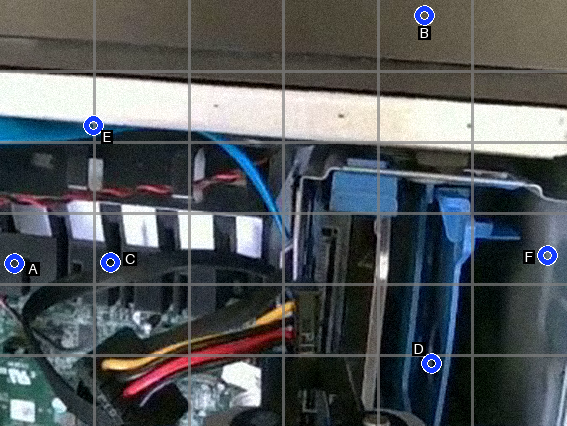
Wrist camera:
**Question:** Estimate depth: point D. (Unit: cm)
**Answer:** 20.7

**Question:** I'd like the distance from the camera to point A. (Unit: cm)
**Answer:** 24.5

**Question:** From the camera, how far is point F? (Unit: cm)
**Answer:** 18.7

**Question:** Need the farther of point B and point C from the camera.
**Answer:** point C

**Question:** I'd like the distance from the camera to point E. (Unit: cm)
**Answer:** 17.0

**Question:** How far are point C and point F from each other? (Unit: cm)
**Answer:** 14.8

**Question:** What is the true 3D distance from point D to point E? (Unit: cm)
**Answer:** 12.4

